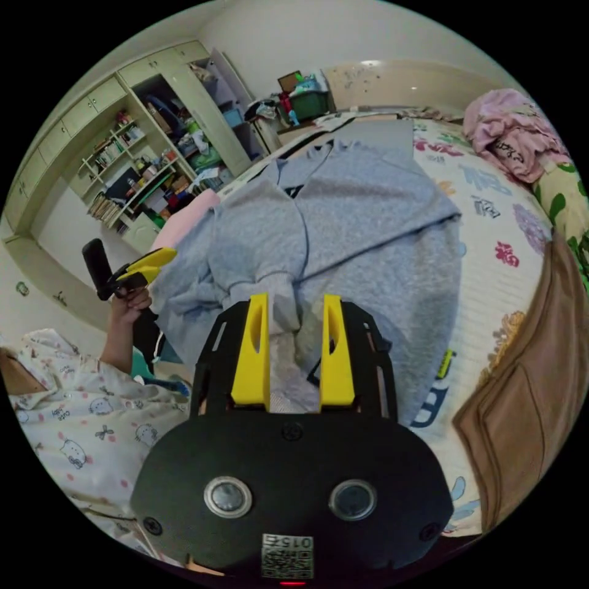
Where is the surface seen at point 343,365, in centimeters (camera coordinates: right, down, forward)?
(2.1, 2.9, 7.2)

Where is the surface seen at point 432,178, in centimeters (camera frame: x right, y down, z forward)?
(31.3, -27.4, 26.3)

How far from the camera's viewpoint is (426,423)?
0.12 metres

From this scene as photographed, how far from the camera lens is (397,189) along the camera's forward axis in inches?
10.28

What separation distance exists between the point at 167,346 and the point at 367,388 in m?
1.01

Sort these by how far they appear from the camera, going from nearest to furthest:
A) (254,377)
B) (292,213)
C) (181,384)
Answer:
(254,377), (292,213), (181,384)

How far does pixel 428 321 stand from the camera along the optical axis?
0.15 m

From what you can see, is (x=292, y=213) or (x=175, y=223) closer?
(x=292, y=213)

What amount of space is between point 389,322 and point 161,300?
487 mm

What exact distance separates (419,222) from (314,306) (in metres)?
0.21

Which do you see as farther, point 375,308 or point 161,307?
point 161,307

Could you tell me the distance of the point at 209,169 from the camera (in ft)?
5.43

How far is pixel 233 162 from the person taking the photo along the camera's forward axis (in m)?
2.06

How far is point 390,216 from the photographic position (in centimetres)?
23.6

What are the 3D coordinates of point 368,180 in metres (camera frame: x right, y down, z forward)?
(0.159, -0.260, 0.308)

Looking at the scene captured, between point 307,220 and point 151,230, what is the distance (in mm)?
2484

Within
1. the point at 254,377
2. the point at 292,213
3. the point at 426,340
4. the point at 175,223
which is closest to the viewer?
the point at 254,377

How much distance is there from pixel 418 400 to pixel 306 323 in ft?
0.49

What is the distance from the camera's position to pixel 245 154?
2.14 metres

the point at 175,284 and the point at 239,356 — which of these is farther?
the point at 175,284

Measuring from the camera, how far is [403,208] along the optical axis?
23.4cm

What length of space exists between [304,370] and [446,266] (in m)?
0.22

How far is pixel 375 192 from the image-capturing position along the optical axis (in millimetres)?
277
